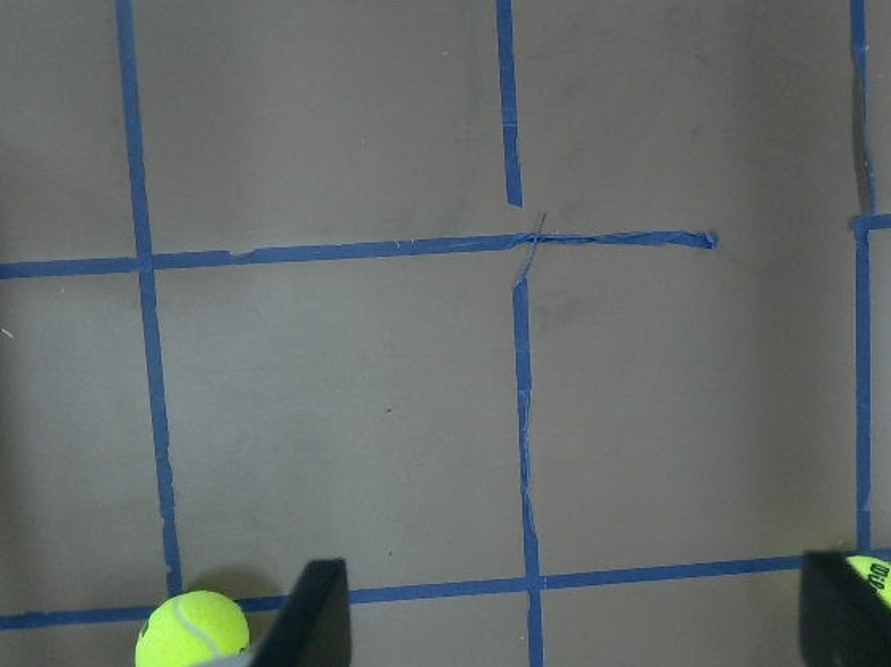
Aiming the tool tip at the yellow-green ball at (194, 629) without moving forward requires 21.1 centimetres left and 17.1 centimetres down.
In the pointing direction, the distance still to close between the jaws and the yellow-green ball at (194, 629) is 27.5 centimetres.
